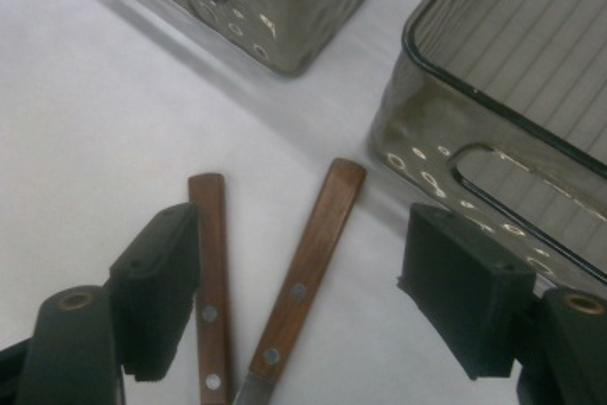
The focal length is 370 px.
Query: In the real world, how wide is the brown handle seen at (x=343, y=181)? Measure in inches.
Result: 0.6 inches
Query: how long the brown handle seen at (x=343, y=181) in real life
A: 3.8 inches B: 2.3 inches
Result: A: 3.8 inches
